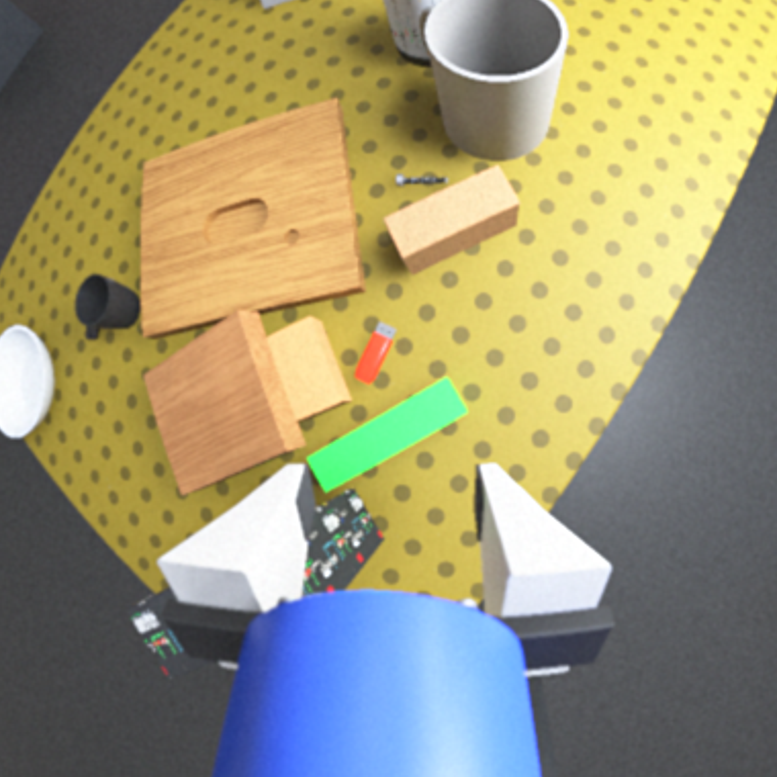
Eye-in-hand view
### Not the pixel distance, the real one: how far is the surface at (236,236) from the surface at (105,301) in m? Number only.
0.155

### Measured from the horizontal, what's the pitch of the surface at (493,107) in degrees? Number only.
89

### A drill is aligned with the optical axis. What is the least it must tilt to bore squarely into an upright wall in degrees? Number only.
78

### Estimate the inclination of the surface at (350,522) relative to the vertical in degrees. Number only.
0

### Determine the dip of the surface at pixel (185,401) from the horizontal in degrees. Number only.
13

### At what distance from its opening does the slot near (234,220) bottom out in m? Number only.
0.012

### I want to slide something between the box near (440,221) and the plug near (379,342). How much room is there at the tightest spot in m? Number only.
0.044

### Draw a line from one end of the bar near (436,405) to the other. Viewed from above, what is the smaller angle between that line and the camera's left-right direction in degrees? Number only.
30

